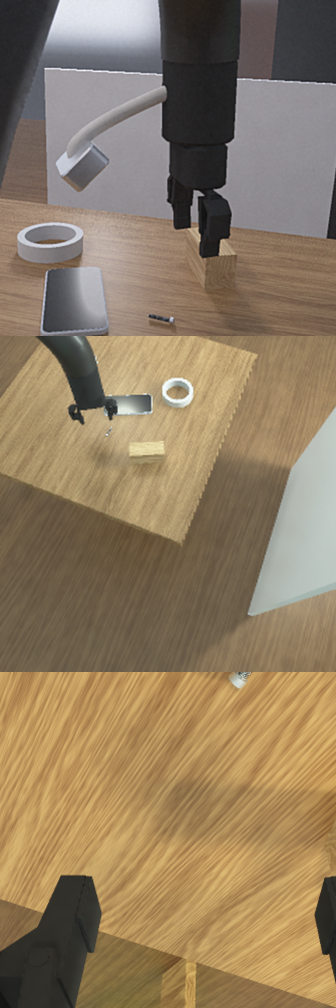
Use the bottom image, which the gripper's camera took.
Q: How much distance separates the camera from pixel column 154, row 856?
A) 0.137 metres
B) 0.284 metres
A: B) 0.284 metres
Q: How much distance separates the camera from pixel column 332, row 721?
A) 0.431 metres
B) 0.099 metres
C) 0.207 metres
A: C) 0.207 metres
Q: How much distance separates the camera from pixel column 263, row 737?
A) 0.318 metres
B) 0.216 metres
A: B) 0.216 metres
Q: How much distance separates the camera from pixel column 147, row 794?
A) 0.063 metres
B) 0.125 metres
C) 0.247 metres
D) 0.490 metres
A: C) 0.247 metres
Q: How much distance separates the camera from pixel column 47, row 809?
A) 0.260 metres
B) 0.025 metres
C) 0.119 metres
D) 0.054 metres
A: A) 0.260 metres
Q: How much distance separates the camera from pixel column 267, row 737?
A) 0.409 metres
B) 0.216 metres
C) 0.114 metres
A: B) 0.216 metres
